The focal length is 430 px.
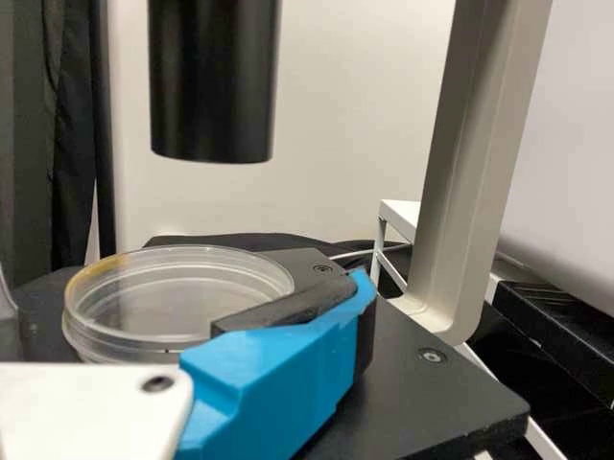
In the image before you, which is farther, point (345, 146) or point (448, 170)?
point (345, 146)

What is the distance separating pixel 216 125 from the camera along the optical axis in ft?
0.470

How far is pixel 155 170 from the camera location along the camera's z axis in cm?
86.5

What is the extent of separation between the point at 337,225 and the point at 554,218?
25.66 inches

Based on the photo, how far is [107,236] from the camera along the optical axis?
85.9cm

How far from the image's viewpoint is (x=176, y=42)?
138mm

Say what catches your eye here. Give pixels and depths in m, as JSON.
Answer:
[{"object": "dish", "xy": [164, 292], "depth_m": 0.186}, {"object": "dark stage", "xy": [422, 412], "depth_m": 0.153}]

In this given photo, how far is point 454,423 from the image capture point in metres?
0.150

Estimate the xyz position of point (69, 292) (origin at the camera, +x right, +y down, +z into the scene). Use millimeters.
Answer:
(-89, 25, 164)

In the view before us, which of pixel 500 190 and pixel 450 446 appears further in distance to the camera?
pixel 500 190

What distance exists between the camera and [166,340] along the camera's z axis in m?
0.144

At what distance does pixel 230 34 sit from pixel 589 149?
27.7 cm

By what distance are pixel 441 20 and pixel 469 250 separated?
2.630 ft

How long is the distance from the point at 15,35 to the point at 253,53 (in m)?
0.720

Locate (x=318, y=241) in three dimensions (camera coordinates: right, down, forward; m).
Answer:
(0.032, 0.032, 0.918)

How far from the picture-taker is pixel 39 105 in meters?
0.743

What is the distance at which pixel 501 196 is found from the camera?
232mm

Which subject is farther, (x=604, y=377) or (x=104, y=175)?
(x=104, y=175)
